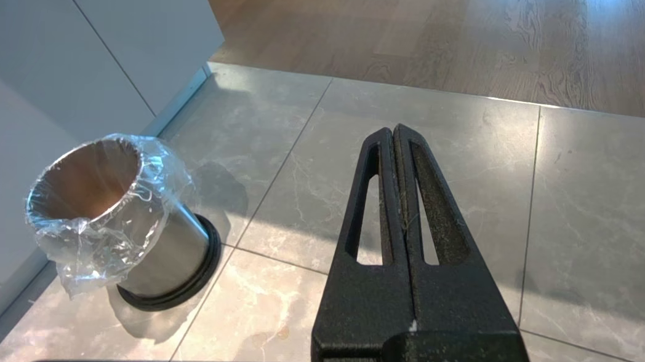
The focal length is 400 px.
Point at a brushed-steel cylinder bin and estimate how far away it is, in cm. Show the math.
Pixel: (156, 248)
Edge pixels: (69, 152), (174, 305)
Span in pixels = √((174 − 69)² + (305 − 152)²) = 186 px
Actual span ≈ 34.8 cm
Distance = focal length × actual span ÷ span in pixels = 400 × 34.8 ÷ 186 = 74.8 cm
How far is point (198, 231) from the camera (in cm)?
80.6
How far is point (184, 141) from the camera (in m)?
1.06
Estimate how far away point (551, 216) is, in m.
0.80
